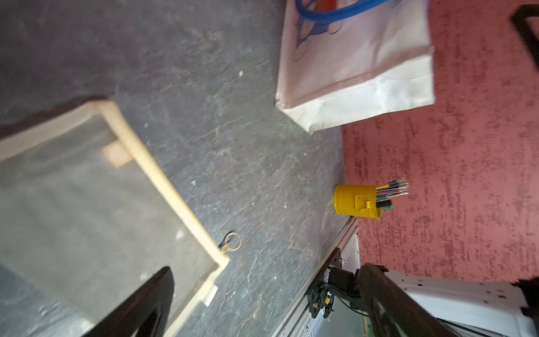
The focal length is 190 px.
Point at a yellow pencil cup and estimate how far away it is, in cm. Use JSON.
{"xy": [354, 197], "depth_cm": 54.9}
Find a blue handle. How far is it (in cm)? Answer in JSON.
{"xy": [330, 16], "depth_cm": 28.1}
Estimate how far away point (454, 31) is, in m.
0.497
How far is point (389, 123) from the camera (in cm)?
62.7
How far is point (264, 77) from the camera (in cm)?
35.6
